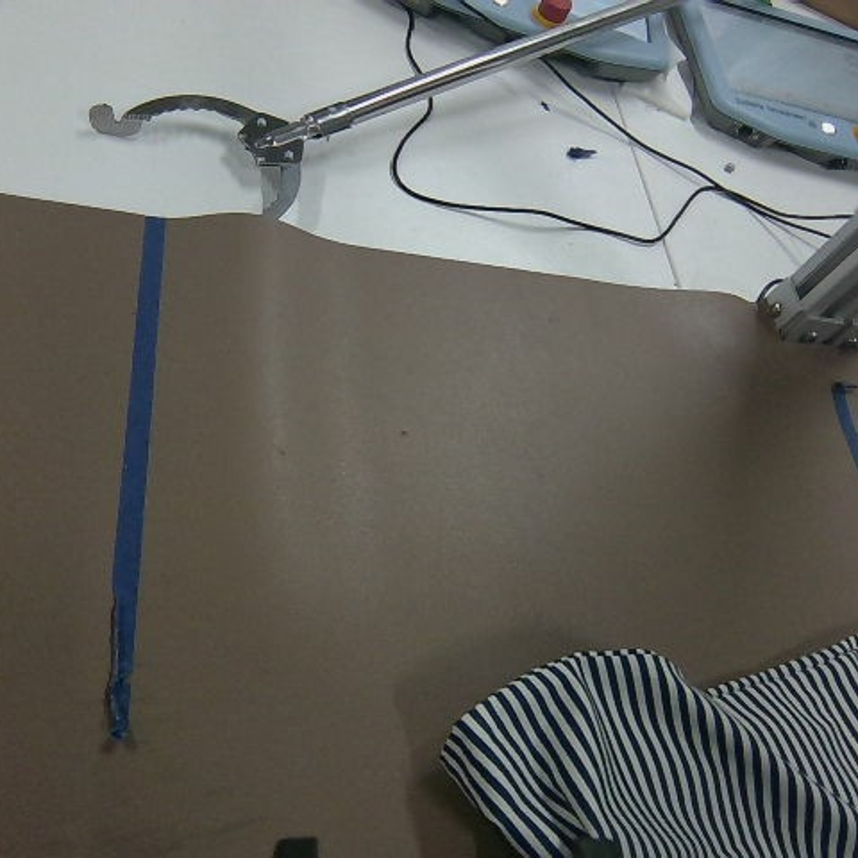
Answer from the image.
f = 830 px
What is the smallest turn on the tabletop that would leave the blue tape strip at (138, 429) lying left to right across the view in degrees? 84
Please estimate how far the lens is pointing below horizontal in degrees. 53
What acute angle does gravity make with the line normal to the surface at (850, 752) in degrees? 3
